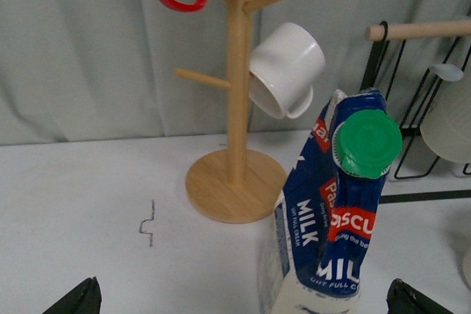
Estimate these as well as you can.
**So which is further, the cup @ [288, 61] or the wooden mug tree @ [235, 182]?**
The wooden mug tree lies farther out.

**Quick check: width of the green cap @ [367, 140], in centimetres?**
It's about 3.3 cm across.

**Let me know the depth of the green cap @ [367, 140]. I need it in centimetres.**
Maybe 16.3 cm.

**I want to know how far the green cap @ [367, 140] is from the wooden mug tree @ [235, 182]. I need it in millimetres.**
roughly 255 mm

